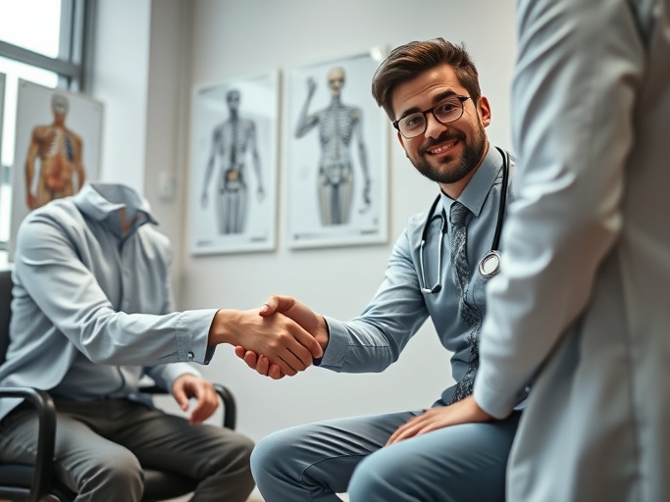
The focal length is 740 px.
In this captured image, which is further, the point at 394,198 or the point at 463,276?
the point at 394,198

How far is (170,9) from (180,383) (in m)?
2.48

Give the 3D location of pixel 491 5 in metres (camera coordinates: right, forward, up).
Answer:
(0.68, 3.20, 1.07)

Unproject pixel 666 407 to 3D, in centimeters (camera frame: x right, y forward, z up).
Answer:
(38, 85, -18)

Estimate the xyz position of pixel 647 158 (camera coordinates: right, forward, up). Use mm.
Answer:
(382, 902, 113)

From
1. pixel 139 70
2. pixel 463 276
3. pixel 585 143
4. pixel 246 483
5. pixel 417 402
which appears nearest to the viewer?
pixel 585 143

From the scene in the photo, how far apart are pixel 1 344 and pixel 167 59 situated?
2261mm

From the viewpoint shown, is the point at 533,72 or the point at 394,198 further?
the point at 394,198

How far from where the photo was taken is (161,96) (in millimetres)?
3960

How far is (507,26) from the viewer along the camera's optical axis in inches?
124

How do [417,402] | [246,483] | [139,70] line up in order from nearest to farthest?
[246,483], [417,402], [139,70]

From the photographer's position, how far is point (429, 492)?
131 centimetres

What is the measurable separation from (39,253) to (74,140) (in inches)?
74.7

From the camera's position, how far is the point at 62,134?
150 inches

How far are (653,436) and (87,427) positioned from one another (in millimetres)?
1597

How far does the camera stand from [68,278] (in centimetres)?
210

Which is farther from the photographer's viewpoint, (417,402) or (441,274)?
(417,402)

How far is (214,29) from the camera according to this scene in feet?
13.3

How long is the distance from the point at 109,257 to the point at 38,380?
0.46 metres

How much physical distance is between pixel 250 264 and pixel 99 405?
165 cm

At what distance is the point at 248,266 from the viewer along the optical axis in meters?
3.76

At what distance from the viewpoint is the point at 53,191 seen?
3.73m

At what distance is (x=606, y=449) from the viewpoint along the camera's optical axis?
87 centimetres
